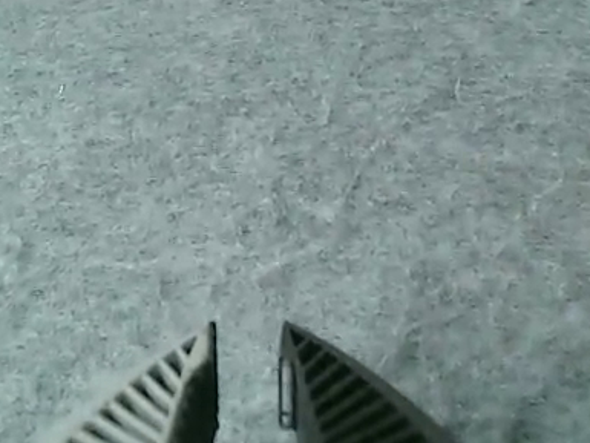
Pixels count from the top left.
Estimate the real-world distance between pixel (72, 236) and pixel (348, 147). In centimetres, please. Round it. Don't use digits.
=> Twelve centimetres
For this image, determine the depth of pixel (420, 46). In centimetres, please. Round it. Don't use digits.
=> Thirty-four centimetres
Say the depth of pixel (72, 236). In centimetres, please. Round it. Don't use digits.
=> Twenty-nine centimetres
What's farther from the viewpoint: pixel (411, 339) or pixel (232, 43)?
=> Pixel (232, 43)
